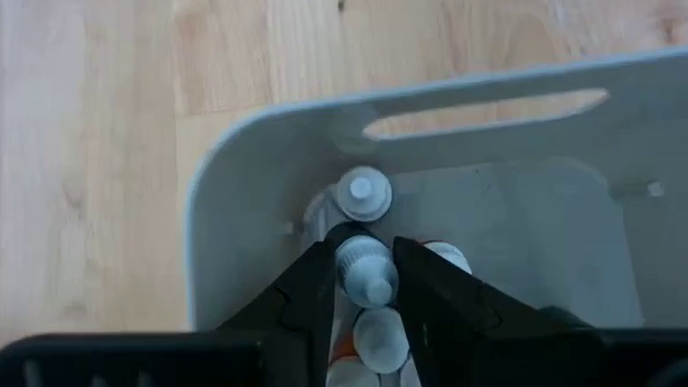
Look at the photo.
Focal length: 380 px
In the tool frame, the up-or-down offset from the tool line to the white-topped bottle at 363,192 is 16 mm up.
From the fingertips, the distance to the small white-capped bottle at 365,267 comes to 21 mm.
